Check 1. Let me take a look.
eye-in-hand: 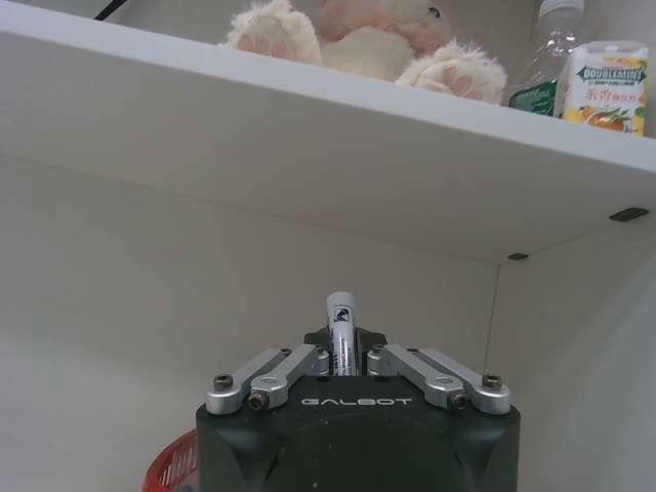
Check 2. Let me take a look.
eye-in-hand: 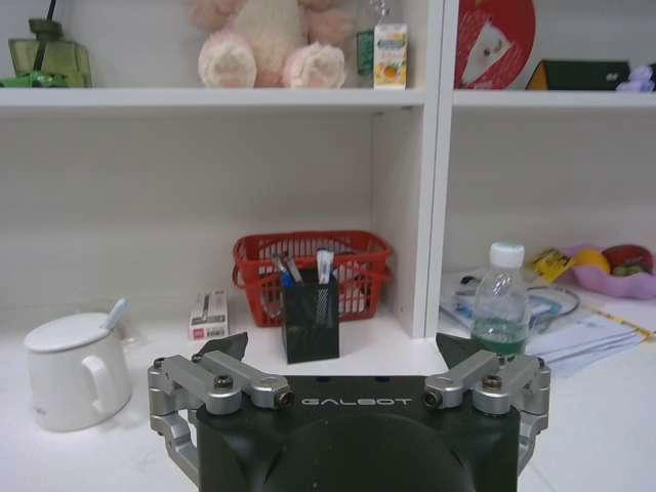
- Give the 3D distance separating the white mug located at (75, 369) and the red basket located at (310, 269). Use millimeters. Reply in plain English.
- The red basket located at (310, 269) lies at a distance from the white mug located at (75, 369) of about 309 millimeters.
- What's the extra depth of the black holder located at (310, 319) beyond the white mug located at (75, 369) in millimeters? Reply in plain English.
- The additional distance from the camera to the black holder located at (310, 319), beyond the white mug located at (75, 369), is 120 millimeters.
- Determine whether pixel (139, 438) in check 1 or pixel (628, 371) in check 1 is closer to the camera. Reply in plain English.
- When pixel (139, 438) in check 1 and pixel (628, 371) in check 1 are compared by distance to the camera, the closer is pixel (628, 371) in check 1.
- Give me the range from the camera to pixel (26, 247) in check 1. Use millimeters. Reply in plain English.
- The depth of pixel (26, 247) in check 1 is 414 millimeters.
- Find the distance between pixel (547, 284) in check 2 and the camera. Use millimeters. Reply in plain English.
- The z-distance from the camera to pixel (547, 284) in check 2 is 713 millimeters.
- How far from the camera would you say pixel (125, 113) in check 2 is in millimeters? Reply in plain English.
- Seen from the camera, pixel (125, 113) in check 2 lies at a depth of 558 millimeters.
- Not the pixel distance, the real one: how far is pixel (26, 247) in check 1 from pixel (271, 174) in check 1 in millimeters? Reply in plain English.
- Measured point to point, pixel (26, 247) in check 1 and pixel (271, 174) in check 1 are 294 millimeters apart.
